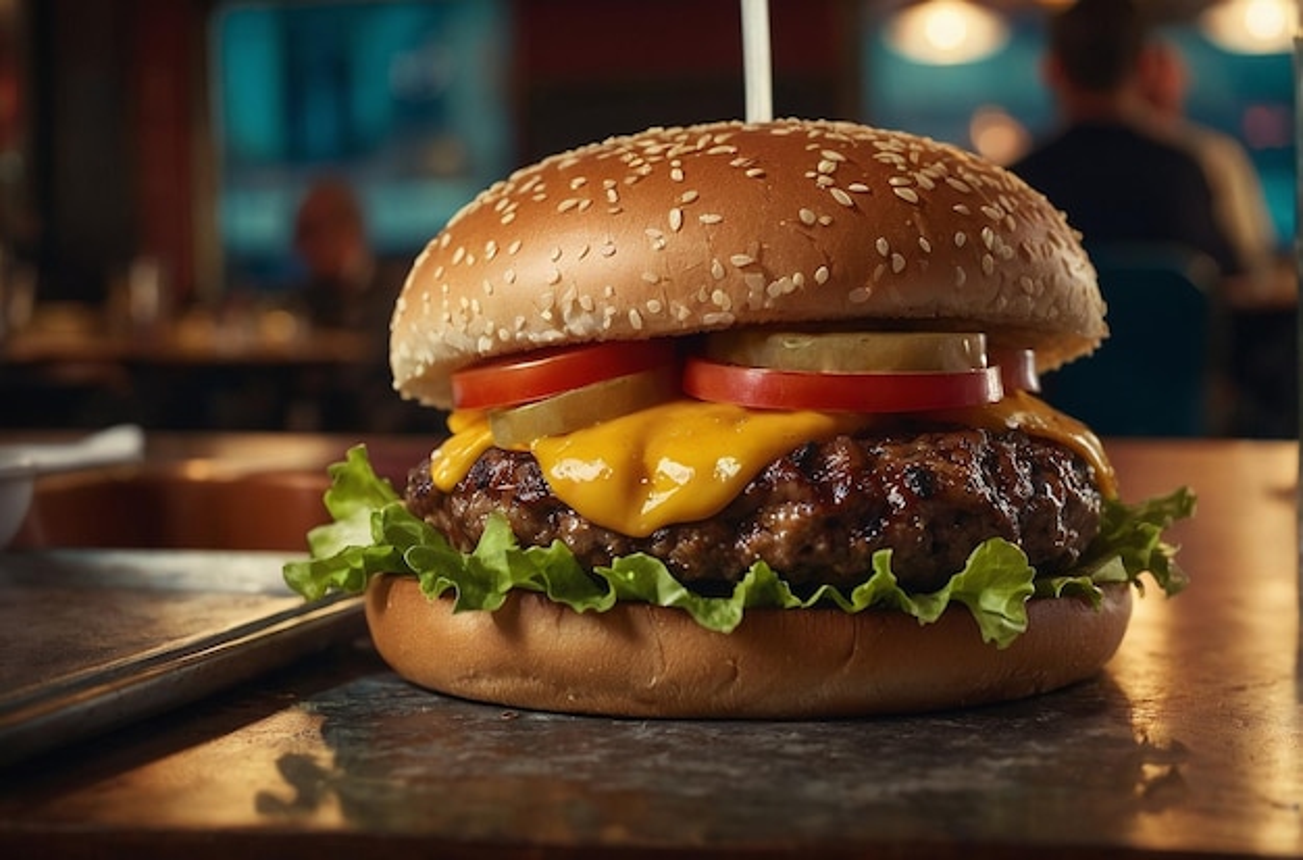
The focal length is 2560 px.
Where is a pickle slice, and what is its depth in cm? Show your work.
Pixel: (852, 350)
Edges: (706, 348), (985, 352)
Apparent span = √((985 - 706)² + (352 - 348)²) = 279 px
Real span ≈ 4.1 cm
Distance from the camera = focal length × real span / apparent span = 2560 × 4.1 / 279 = 37.6 cm
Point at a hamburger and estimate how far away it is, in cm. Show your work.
Pixel: (748, 440)
Edges: (336, 465), (1179, 490)
Apparent span = √((1179 - 336)² + (490 - 465)²) = 843 px
Real span ≈ 12.5 cm
Distance from the camera = focal length × real span / apparent span = 2560 × 12.5 / 843 = 38.0 cm
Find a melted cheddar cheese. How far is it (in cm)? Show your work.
Pixel: (712, 454)
Edges: (431, 473), (1087, 430)
Apparent span = √((1087 - 431)² + (473 - 430)²) = 657 px
Real span ≈ 9.7 cm
Distance from the camera = focal length × real span / apparent span = 2560 × 9.7 / 657 = 37.8 cm
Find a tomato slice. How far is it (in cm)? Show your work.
Pixel: (841, 388)
Edges: (683, 384), (1000, 392)
Apparent span = √((1000 - 683)² + (392 - 384)²) = 317 px
Real span ≈ 4.7 cm
Distance from the camera = focal length × real span / apparent span = 2560 × 4.7 / 317 = 38.0 cm
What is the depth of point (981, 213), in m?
0.388
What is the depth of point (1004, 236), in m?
0.387
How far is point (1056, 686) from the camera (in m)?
0.382
